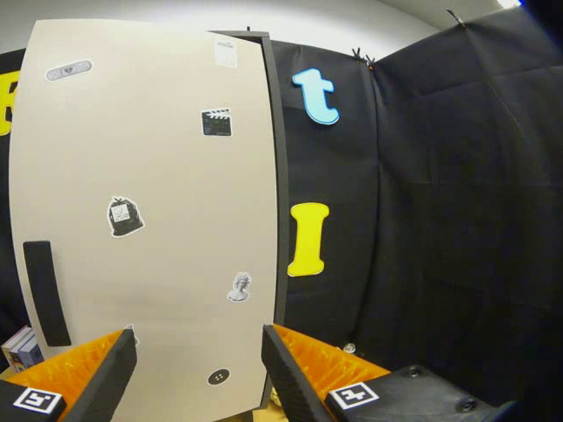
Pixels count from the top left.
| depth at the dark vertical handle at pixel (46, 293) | 0.203 m |
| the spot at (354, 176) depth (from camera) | 1.179 m |
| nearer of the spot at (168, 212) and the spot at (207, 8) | the spot at (168, 212) |
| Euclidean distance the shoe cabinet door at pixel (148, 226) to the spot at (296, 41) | 1.259 m |
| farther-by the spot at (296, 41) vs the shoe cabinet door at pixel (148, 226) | 0.806 m |
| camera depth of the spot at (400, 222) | 1.135 m |
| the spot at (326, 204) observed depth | 1.134 m |
